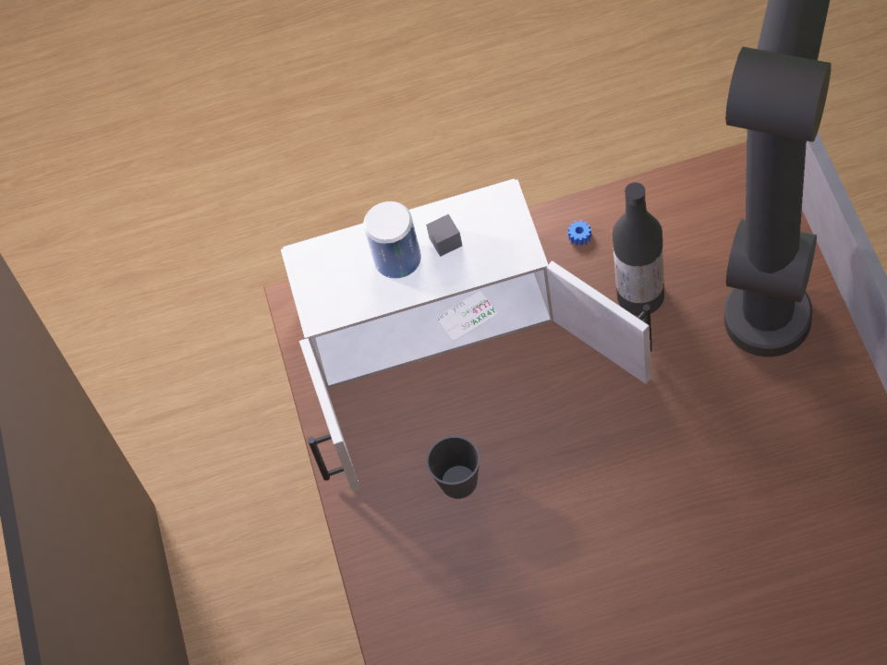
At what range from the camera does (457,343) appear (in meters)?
2.979

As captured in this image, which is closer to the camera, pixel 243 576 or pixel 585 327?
pixel 585 327

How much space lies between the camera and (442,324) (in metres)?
2.998

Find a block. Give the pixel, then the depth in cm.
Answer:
(443,235), 284.5 cm

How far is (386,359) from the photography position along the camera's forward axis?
2.980 m

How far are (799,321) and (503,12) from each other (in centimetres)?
148.6

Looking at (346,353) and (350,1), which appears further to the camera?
(350,1)

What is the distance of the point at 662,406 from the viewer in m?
2.889

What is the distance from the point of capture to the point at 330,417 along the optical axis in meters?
2.758

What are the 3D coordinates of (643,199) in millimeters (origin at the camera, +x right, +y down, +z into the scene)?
(293, -196, 2734)

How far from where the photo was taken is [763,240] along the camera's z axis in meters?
2.661

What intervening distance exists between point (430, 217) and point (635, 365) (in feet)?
1.289

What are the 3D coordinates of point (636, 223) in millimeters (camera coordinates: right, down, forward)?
(287, -162, 2780)

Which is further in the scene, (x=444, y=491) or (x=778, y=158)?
(x=444, y=491)

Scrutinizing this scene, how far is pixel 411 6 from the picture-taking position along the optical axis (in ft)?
13.713

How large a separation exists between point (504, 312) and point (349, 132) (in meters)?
1.145

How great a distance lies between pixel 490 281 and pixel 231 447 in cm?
101.9

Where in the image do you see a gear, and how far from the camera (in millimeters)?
(579, 236), 3038 millimeters

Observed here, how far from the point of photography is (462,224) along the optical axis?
9.504 ft
